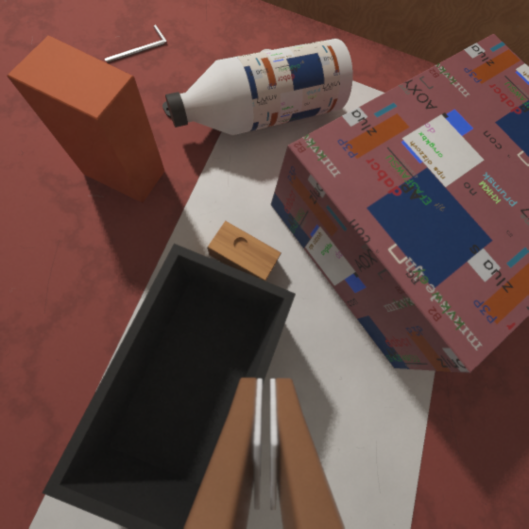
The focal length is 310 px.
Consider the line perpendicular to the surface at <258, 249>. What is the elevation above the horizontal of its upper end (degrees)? 90
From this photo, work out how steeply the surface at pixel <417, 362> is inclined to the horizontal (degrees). 90
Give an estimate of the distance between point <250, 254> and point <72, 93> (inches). 6.9
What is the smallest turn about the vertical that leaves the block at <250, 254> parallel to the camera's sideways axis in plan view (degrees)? 29
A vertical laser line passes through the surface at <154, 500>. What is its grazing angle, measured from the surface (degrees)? 0
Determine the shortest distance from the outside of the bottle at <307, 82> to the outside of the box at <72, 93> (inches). 1.3
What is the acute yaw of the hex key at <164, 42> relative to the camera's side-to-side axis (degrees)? 32
